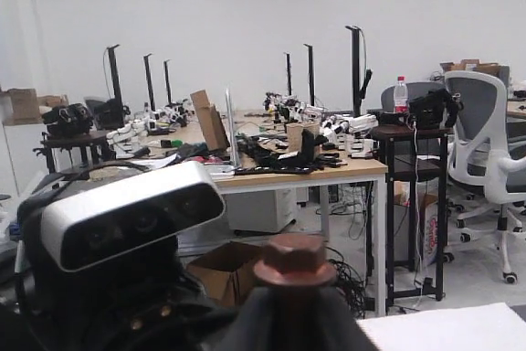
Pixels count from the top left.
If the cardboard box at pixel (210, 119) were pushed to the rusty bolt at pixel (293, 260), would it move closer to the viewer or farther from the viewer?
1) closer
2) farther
1) closer
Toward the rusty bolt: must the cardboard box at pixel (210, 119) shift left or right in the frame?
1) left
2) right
2) right
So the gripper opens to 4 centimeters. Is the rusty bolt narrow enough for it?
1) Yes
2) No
1) Yes
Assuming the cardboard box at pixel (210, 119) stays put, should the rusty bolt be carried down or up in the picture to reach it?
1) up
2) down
1) up
